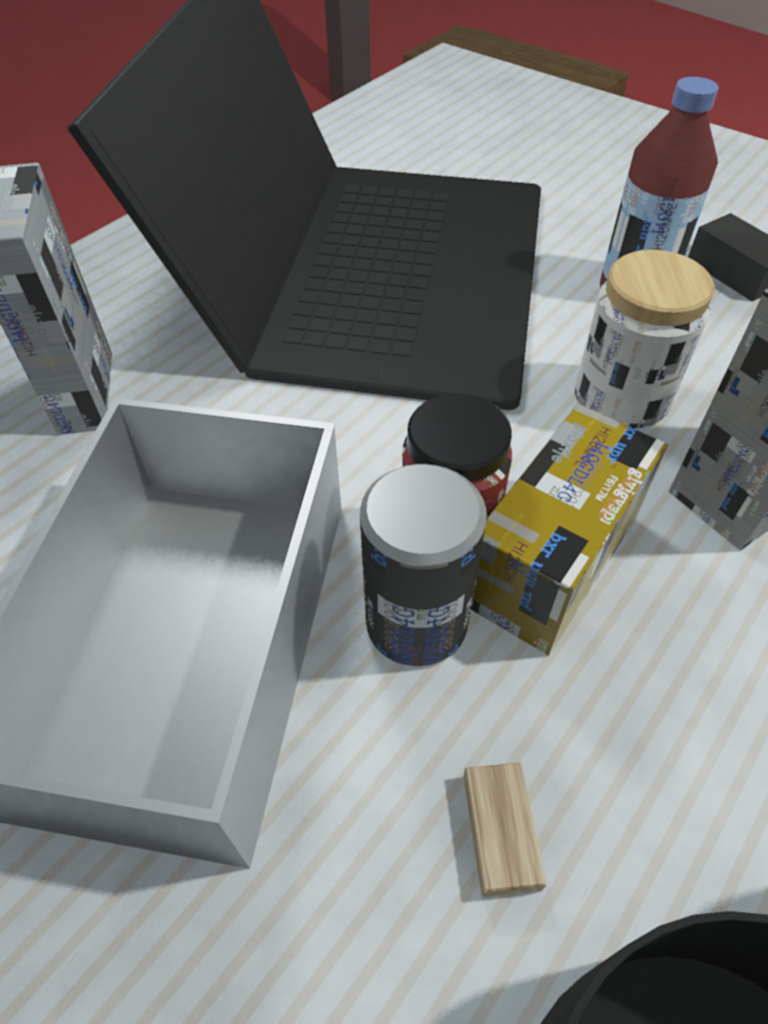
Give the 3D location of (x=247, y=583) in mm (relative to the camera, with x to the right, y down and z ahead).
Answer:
(-91, 48, 490)

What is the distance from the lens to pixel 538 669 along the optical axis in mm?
454

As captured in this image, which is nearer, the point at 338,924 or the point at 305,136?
the point at 338,924

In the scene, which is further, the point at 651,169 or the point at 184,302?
the point at 184,302

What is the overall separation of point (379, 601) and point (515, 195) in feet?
1.791

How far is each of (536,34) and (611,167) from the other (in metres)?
2.801

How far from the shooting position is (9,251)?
45.4cm

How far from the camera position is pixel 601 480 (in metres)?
0.442

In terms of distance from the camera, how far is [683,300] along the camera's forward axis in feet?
1.612

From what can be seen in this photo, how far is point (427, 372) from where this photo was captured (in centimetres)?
60.3

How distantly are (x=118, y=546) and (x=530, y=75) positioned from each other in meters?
0.859

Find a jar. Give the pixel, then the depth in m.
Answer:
(643, 336), 0.503 m

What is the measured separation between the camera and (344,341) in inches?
24.64

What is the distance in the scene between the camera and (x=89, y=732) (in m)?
0.428

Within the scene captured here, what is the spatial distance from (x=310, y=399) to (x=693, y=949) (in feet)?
1.459

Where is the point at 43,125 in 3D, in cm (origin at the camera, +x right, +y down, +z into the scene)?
(-121.6, -138.1, 261.1)

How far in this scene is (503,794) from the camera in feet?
1.285

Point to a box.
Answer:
[562,525]

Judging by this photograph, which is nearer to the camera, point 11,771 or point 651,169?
point 11,771
